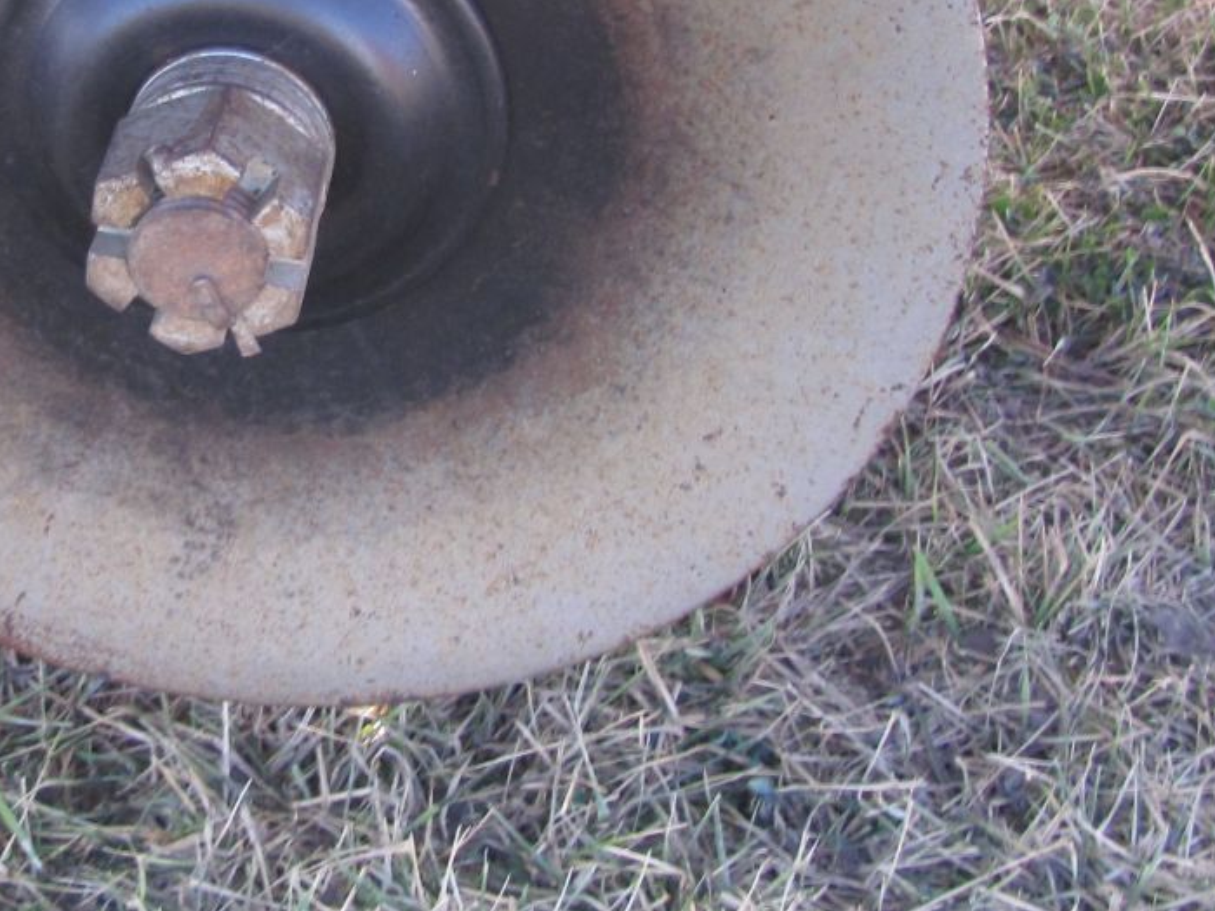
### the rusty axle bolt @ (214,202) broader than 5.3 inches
No.

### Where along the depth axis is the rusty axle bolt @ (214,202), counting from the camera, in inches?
Approx. 40.8 inches.

